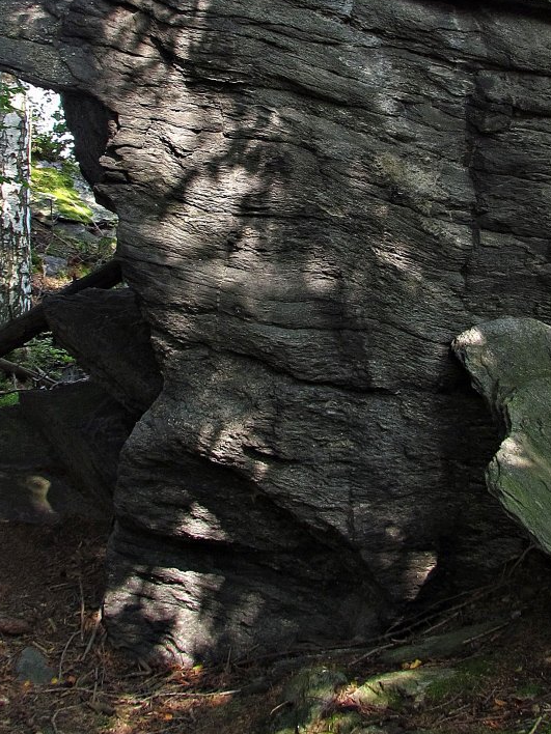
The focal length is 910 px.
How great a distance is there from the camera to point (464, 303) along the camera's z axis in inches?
253

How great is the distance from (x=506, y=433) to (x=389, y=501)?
1139 millimetres

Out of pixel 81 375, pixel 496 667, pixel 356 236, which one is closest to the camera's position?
pixel 496 667

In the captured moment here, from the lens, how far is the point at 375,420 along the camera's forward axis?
6301 mm

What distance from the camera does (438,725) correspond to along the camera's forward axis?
16.1 ft

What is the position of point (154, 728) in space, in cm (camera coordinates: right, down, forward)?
(-71, 209, 601)

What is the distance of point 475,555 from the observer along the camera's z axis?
21.3ft

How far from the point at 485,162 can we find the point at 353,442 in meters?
2.22

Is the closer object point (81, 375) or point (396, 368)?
point (396, 368)

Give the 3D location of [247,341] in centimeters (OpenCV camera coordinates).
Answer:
(-18, -19, 613)

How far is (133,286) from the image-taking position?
6.11 metres

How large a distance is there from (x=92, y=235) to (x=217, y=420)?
926 centimetres

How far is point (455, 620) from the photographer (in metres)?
6.22

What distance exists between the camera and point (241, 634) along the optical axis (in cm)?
667

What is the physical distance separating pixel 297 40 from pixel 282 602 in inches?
152

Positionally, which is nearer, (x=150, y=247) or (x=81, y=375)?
(x=150, y=247)

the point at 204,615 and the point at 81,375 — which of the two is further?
the point at 81,375

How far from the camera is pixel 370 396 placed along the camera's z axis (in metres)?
6.29

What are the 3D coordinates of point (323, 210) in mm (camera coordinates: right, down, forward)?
(323, -1060, 6038)

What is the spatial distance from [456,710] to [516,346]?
7.49ft

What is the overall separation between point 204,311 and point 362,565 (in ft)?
6.59

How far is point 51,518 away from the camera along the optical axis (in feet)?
26.7

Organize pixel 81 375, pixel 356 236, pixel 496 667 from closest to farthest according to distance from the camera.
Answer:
1. pixel 496 667
2. pixel 356 236
3. pixel 81 375
